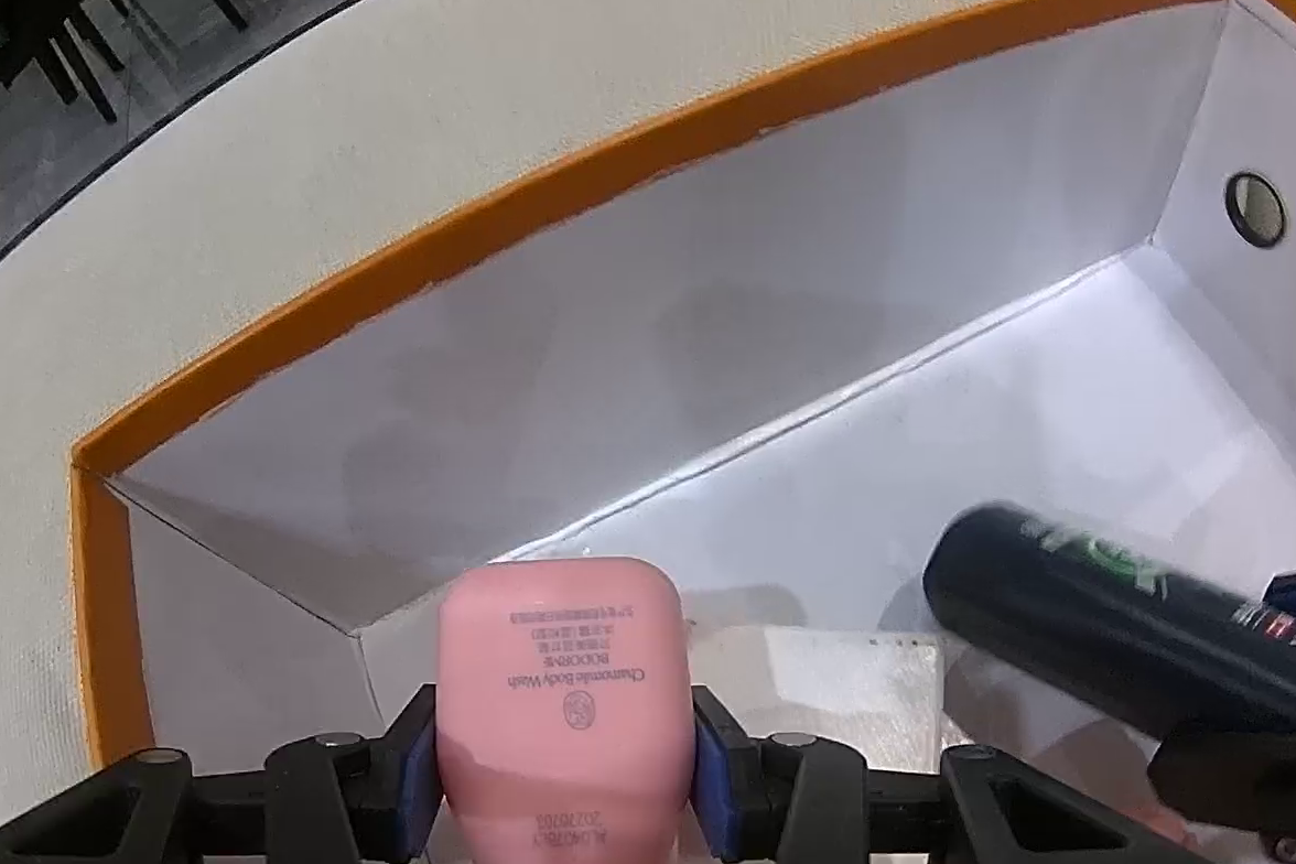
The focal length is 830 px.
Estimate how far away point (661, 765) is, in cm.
11.8
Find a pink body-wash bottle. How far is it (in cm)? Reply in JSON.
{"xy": [563, 668], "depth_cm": 12.3}
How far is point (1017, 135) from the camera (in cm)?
15.8
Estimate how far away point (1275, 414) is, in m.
0.184
